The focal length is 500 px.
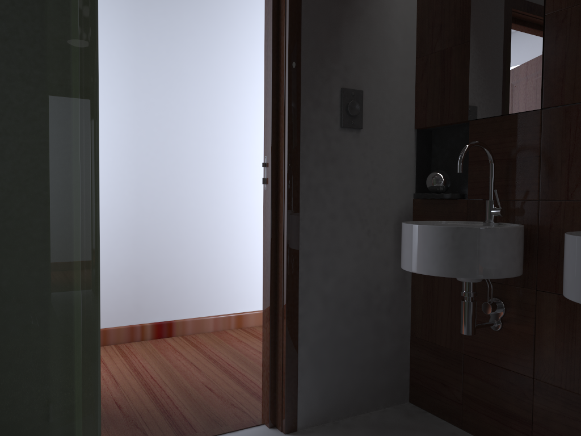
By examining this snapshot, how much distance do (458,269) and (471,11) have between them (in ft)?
3.54

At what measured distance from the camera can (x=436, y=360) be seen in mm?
2201

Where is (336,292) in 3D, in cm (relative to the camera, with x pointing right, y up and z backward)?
(19, -31, -212)

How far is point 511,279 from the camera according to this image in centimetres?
187

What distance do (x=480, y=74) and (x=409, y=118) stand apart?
0.39 meters

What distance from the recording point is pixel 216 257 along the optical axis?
354 centimetres

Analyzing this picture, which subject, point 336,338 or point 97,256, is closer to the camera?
point 97,256

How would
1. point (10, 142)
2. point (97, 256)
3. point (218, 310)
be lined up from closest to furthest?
1. point (10, 142)
2. point (97, 256)
3. point (218, 310)

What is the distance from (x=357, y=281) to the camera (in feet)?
7.15

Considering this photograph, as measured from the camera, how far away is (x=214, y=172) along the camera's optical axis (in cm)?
351

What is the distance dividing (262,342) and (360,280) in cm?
50

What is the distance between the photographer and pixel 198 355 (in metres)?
3.01

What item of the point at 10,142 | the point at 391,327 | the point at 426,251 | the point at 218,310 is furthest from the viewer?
the point at 218,310

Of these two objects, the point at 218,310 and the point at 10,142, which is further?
the point at 218,310

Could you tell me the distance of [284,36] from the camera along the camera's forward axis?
1.98 meters

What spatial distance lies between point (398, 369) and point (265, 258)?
2.74 ft

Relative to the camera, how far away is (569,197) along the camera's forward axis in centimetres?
167

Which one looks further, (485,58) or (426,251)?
(485,58)

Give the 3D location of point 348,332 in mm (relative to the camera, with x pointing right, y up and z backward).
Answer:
(250, -492, -2167)

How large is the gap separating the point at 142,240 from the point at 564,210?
8.13 ft

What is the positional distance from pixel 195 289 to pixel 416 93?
6.59ft

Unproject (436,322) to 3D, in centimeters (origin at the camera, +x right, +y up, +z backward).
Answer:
(64, -45, -220)

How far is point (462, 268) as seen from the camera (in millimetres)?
1619
